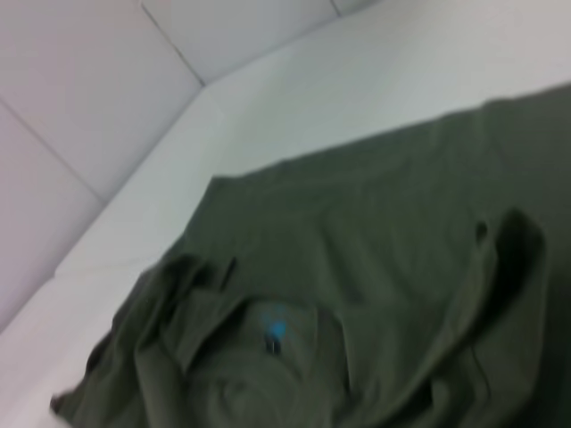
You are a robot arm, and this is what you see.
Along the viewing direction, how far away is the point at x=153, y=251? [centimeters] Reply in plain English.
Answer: The point at x=153, y=251 appears at a camera distance of 74.2 centimeters.
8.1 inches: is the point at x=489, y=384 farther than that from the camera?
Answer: yes
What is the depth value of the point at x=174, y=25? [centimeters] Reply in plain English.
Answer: In this image, the depth of the point at x=174, y=25 is roughly 115.7 centimeters.
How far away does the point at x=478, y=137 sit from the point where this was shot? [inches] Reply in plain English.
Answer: From where the picture was taken, the point at x=478, y=137 is about 19.1 inches away.
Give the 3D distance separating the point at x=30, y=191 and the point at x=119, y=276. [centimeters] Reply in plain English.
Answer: The direct distance between the point at x=30, y=191 and the point at x=119, y=276 works out to 32.8 centimeters.
